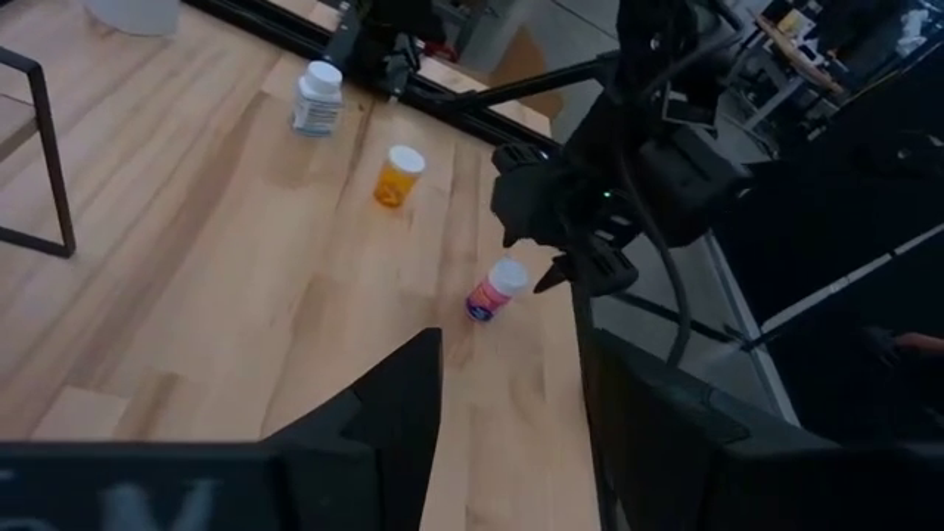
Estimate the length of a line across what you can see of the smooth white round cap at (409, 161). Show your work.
Actual span ≈ 4.4 cm
Edge pixels: (389, 151), (423, 168)
Span in the image = √((423 − 389)² + (168 − 151)²) = 38 px
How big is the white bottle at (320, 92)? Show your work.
Actual span ≈ 9.1 cm
Edge pixels: (313, 136), (325, 62)
Span in the image = √((325 − 313)² + (136 − 62)²) = 75 px
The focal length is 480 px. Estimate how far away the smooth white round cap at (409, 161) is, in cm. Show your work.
Depth = focal length × actual span ÷ span in the image = 480 × 4.4 ÷ 38 = 55.6 cm
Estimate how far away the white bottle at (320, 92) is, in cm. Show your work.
Depth = focal length × actual span ÷ span in the image = 480 × 9.1 ÷ 75 = 58.2 cm
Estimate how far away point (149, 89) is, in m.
0.530
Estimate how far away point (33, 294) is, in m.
0.360
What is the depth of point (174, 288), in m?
0.413
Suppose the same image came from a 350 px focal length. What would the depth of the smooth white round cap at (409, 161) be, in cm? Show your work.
Depth = focal length × actual span ÷ span in the image = 350 × 4.4 ÷ 38 = 40.5 cm
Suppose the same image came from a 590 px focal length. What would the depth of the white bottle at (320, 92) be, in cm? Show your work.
Depth = focal length × actual span ÷ span in the image = 590 × 9.1 ÷ 75 = 71.6 cm
